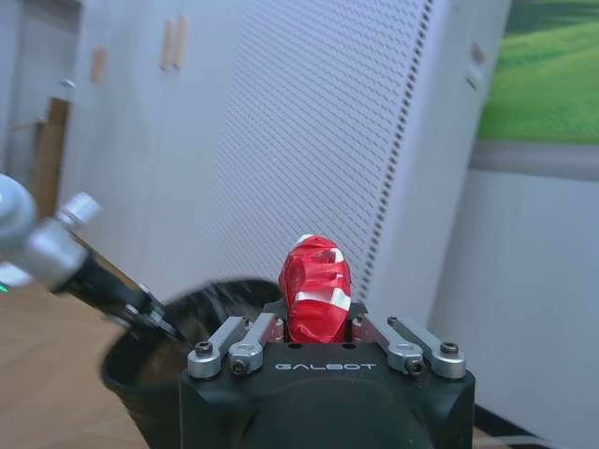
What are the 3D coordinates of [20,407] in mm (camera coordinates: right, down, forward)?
(-548, 359, 721)

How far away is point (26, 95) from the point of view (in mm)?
2445

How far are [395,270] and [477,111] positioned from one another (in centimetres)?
40.2

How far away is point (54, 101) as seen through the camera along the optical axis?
2041mm

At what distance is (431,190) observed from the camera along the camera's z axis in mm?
672

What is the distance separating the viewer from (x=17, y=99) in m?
2.420

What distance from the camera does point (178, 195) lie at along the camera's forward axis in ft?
3.815

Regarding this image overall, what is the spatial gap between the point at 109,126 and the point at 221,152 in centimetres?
96.2

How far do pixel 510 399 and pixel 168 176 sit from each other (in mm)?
1190

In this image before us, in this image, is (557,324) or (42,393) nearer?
(42,393)

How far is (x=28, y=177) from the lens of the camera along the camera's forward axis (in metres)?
2.494

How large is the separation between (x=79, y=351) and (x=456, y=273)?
106.0 centimetres

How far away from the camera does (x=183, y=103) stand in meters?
1.171

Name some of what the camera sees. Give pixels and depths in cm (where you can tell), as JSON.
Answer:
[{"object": "can", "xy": [315, 289]}, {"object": "bin", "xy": [201, 323], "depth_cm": 55.2}]

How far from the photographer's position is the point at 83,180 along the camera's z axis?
1824 millimetres

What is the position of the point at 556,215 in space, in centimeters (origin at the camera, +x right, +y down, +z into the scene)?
(64.0, -2.9, 88.8)

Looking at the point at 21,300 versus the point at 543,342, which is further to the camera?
the point at 21,300

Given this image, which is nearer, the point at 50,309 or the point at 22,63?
the point at 50,309
